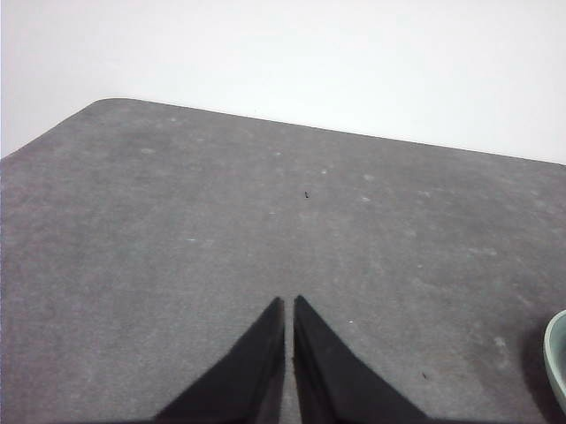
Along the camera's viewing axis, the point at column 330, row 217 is 0.453 meters out.
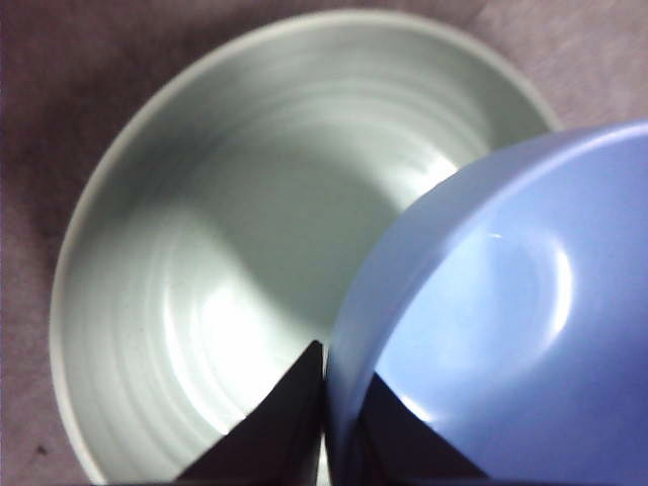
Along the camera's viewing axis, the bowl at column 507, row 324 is 0.155 meters out.
